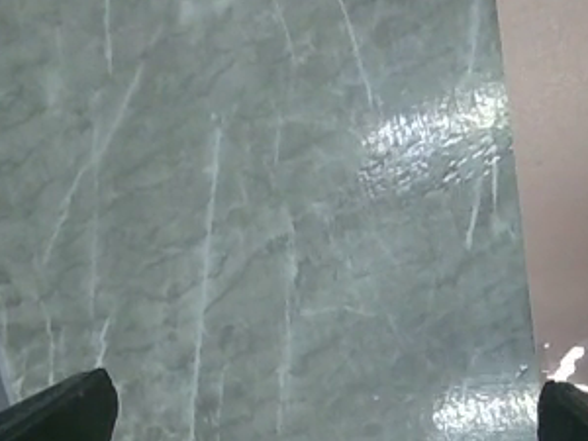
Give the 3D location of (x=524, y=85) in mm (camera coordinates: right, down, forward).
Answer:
(75, -44, 250)

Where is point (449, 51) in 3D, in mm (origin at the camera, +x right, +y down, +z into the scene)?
(52, -56, 259)

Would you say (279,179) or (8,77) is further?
(8,77)

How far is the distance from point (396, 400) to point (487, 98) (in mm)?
111

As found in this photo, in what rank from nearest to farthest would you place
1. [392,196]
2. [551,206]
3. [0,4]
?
1. [551,206]
2. [392,196]
3. [0,4]

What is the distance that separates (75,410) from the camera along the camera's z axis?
0.13 m

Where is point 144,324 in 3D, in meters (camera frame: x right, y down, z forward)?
(-0.060, 0.042, 0.314)

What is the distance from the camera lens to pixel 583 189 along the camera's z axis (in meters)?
0.24

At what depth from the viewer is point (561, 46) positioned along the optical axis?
9.64 inches

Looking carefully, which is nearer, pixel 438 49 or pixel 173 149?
pixel 438 49

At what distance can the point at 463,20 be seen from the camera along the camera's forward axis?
0.843 feet

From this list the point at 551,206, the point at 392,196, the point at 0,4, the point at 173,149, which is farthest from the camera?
the point at 0,4

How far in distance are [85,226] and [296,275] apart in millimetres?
94

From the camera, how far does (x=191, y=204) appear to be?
301mm

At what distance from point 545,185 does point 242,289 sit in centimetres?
11.9

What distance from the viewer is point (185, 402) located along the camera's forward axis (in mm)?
310

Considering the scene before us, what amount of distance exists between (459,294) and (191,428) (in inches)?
4.90

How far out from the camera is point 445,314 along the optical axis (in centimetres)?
26.6

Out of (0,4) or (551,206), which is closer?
(551,206)

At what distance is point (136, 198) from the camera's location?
12.21 inches

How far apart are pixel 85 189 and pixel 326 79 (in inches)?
4.35

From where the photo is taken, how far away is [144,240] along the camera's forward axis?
0.31 metres
